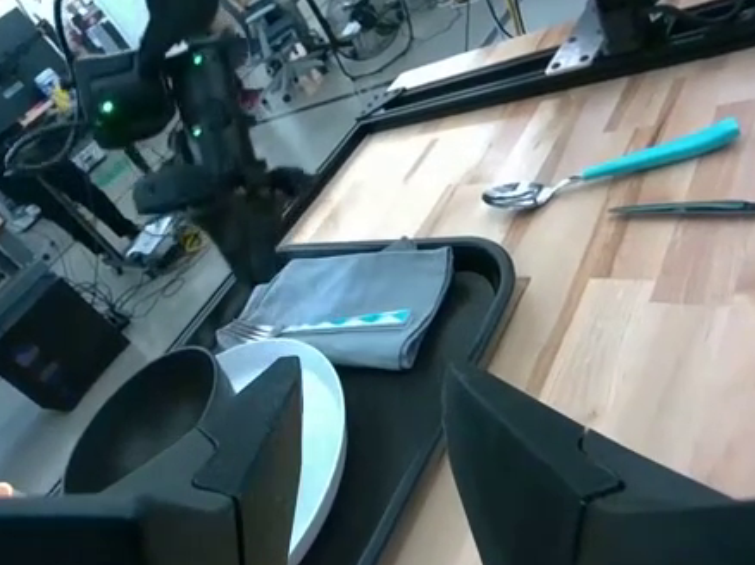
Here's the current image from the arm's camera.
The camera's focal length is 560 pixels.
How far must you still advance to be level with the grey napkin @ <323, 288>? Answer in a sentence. The axial distance from the jaws to the grey napkin @ <323, 288> is 42.0 centimeters.
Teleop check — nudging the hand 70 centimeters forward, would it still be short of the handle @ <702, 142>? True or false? false
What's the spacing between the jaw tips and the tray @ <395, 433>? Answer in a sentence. The straight-line distance between the gripper tips and the tray @ <395, 433> is 29.8 centimeters.
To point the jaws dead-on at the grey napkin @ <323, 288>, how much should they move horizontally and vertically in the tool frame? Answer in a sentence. The in-plane displacement from the gripper axis to the grey napkin @ <323, 288> amounts to 1.1 centimeters to the left and 13.7 centimeters down.
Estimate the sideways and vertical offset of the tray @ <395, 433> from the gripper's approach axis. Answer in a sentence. In the gripper's own frame, pointing the fingers straight at the tray @ <395, 433> calls for a shift of 4.0 centimeters to the right and 17.7 centimeters down.
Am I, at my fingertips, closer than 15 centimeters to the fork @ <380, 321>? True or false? false
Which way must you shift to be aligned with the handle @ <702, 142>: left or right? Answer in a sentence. The lateral correction needed for the handle @ <702, 142> is to the right.
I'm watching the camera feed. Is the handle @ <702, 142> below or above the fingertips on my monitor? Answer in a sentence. The handle @ <702, 142> appears above the fingertips in the image.
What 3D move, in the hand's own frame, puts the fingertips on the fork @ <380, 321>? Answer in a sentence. The TCP reaches the fork @ <380, 321> after a tool-frame translation of 3.6 centimeters to the right, 12.9 centimeters down and 32.2 centimeters forward.
